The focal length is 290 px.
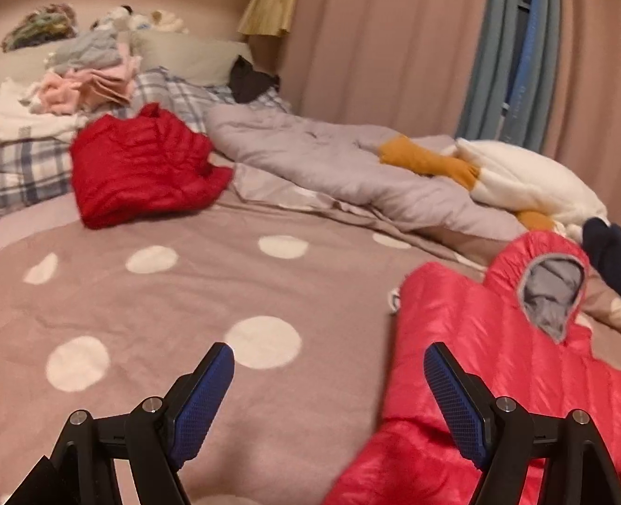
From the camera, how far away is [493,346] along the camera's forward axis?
0.598 feet

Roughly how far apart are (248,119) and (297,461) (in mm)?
858

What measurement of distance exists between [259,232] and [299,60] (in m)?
1.29

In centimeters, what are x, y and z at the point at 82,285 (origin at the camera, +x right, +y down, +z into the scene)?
(-26.9, 3.3, 26.0)

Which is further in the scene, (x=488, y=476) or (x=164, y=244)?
(x=164, y=244)

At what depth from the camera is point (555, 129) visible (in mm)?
776

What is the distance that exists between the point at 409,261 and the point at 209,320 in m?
0.29

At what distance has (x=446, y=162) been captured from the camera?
1.986 feet

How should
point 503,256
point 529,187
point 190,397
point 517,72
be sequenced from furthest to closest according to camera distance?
point 517,72 → point 529,187 → point 503,256 → point 190,397

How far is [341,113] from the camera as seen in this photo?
1.30m

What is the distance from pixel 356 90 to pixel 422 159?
2.596ft

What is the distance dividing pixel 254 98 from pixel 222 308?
1043mm

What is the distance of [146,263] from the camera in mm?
316

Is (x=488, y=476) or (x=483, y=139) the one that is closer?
(x=488, y=476)

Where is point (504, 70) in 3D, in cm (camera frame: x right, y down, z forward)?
(77.9, -77.7, 81.9)

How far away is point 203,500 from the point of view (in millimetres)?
118

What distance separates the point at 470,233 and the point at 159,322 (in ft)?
1.51

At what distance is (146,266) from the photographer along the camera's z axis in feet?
1.03

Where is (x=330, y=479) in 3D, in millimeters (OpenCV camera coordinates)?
(10, 145, 144)

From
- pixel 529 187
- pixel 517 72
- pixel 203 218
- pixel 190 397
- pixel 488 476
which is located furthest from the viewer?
pixel 517 72

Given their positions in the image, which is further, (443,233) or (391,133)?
(391,133)

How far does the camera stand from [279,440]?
0.547ft

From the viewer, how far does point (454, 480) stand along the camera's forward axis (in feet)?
0.39
